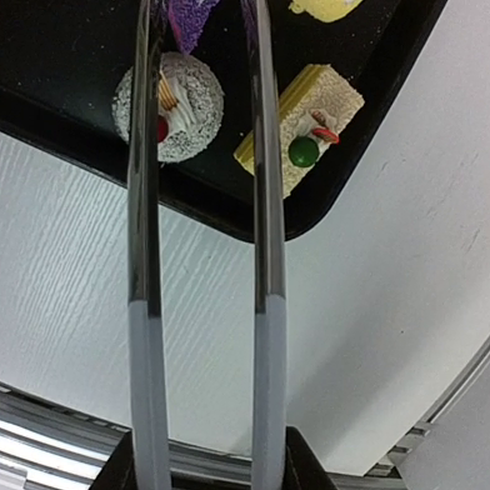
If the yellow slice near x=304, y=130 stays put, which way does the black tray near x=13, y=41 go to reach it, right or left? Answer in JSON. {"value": "right"}
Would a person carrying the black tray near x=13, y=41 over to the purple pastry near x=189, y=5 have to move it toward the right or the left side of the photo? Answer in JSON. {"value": "right"}
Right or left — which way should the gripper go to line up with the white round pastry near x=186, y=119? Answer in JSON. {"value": "left"}
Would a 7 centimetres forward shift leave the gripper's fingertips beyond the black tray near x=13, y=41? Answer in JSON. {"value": false}
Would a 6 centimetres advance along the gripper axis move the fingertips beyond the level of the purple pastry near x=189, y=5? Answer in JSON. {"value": false}
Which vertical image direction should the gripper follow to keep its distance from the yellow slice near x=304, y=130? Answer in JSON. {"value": "down"}
